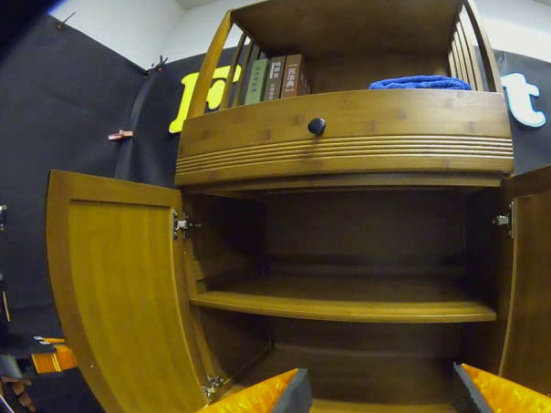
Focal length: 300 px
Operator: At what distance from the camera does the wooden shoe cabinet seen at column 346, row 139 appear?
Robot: 41.3 cm
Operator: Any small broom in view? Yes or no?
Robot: no
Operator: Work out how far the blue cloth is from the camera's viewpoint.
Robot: 46.4 cm
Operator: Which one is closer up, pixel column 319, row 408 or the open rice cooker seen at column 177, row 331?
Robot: not in frame
